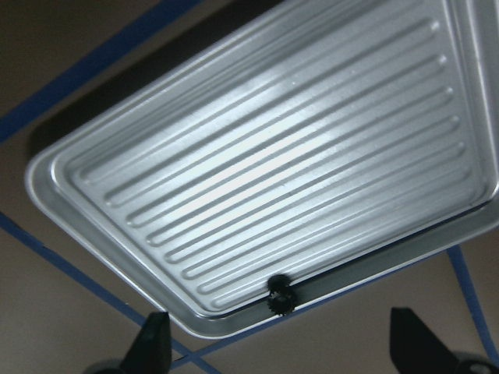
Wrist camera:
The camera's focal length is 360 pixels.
What would you say the width of the small dark toothed bearing gear at (281, 300) is (inches)? Answer: 0.7 in
Estimate the physical length of the small dark toothed bearing gear at (281, 300) from the picture. Measure in inches. Answer: 1.2 in
Depth to the small dark toothed bearing gear at (281, 300), please. Measure in inches. Answer: 10.5 in
